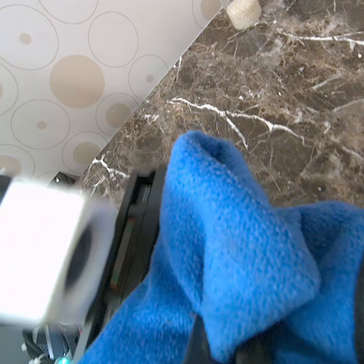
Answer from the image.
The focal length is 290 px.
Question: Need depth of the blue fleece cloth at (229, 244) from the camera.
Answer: It's 7.4 centimetres away.

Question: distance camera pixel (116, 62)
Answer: It's roughly 64.4 centimetres from the lens.

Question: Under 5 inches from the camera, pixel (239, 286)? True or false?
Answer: True

